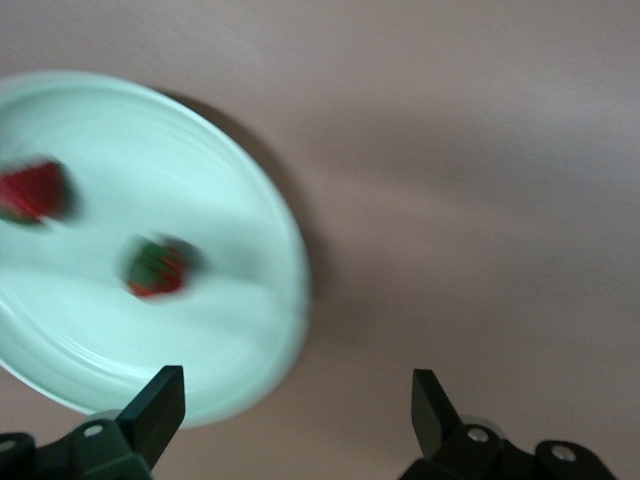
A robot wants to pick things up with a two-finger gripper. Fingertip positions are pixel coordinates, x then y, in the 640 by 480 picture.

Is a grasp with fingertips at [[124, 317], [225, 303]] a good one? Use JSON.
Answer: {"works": false, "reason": "misses"}

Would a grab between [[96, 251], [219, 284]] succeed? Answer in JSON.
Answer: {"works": true}

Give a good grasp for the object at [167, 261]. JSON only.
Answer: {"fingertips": [[96, 263], [217, 274]]}

